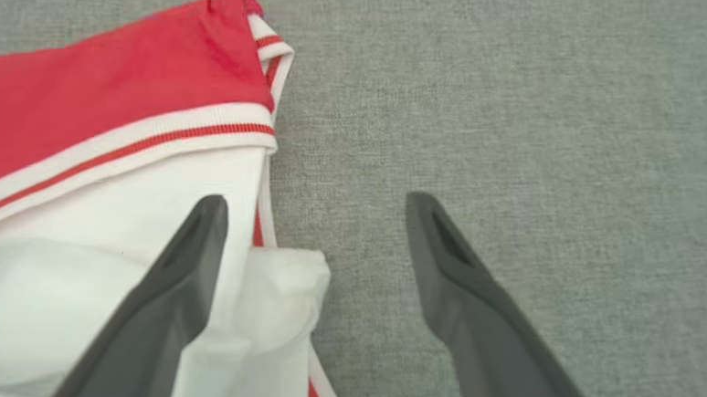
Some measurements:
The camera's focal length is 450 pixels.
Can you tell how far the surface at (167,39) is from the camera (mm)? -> ~156 mm.
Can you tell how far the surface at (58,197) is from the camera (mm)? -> ~136 mm.
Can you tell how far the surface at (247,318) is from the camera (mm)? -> ~130 mm.
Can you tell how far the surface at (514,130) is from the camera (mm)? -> ~170 mm.
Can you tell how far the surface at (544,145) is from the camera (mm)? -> ~169 mm.
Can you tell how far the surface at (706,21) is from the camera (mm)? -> ~195 mm.
